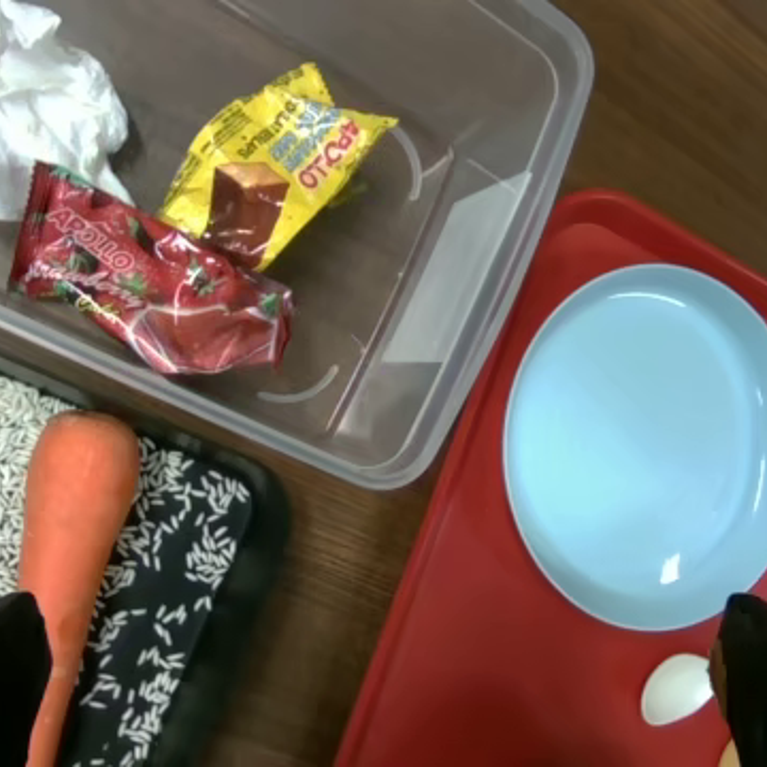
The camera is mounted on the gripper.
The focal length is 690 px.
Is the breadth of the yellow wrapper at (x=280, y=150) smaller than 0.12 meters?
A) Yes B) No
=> A
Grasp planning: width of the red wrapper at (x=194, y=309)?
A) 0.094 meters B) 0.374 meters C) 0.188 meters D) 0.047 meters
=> D
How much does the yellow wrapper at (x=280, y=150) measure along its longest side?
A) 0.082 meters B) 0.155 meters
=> A
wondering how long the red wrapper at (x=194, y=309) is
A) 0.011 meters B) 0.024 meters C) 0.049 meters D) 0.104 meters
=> D
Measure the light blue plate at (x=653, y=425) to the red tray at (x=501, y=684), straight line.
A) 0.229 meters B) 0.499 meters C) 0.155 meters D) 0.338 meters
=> C
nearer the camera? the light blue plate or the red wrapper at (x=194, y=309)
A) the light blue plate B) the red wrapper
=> B
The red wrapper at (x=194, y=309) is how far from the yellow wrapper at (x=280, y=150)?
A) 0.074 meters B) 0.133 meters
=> A
